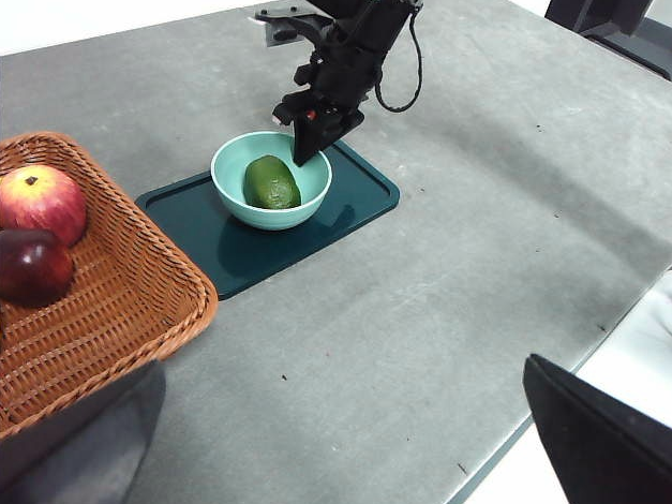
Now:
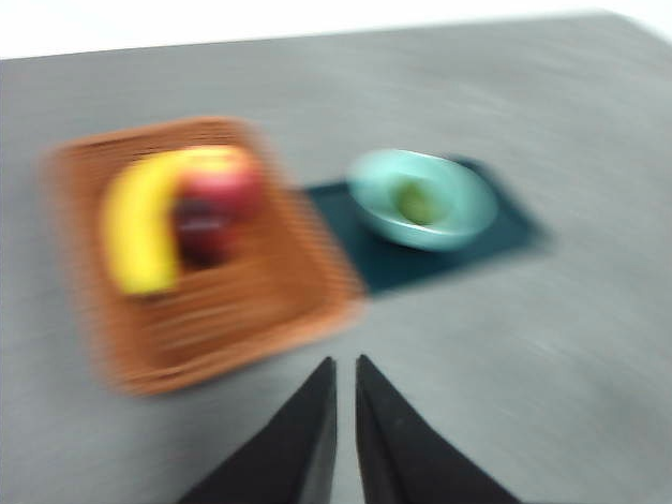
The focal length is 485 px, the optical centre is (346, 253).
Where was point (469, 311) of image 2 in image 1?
[338, 280]
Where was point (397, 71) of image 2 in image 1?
[226, 55]
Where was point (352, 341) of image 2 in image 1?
[228, 340]
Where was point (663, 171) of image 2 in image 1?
[489, 113]
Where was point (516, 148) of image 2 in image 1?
hidden
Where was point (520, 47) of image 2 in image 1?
hidden
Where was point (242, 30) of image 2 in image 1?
[44, 35]
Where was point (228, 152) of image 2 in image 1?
[42, 171]
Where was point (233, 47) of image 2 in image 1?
[37, 55]
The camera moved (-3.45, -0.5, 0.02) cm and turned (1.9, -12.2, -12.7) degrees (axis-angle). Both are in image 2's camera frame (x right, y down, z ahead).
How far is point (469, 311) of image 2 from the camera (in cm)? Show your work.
In image 1: (338, 280)
Lens distortion: small
Corrected for the turn = (338, 280) rotated by (-1.9, 12.2, 12.7) degrees = (434, 306)
Disparity in x = 434 - 469 = -35 px
Pixels from centre = 434 - 346 = 88 px
Depth = (focal length × move right - pixels from centre × move ahead) / disparity = (485 × (-3.45) - 88 × 0.02) / (-35) = (-1673.25 - 1.76) / (-35) = -1675.01 / (-35) = 47.9 cm
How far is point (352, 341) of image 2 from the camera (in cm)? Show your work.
In image 1: (228, 340)
Lens distortion: small
Corrected for the turn = (228, 340) rotated by (-1.9, 12.2, 12.7) degrees = (315, 337)
Disparity in x = 315 - 352 = -37 px
Pixels from centre = 315 - 346 = -31 px
Depth = (focal length × move right - pixels from centre × move ahead) / disparity = (485 × (-3.45) - (-31) × 0.02) / (-37) = (-1673.25 - (-0.62)) / (-37) = -1672.63 / (-37) = 45.2 cm
